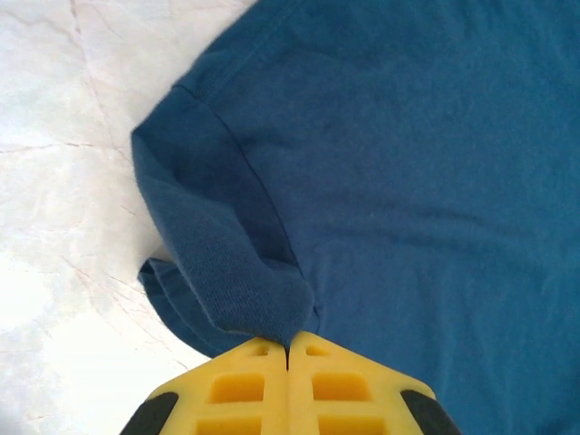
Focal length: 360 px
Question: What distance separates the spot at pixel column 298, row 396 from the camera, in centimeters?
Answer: Around 6.2 centimeters.

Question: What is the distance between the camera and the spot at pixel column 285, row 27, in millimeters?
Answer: Around 220 millimeters.

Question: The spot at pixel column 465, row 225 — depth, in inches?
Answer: Around 10.9 inches.

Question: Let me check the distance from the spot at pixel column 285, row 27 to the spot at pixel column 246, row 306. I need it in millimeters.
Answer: Around 190 millimeters.

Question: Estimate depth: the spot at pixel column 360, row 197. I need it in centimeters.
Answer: Around 24.5 centimeters.

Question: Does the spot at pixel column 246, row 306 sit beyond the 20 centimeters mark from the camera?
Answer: Nope.

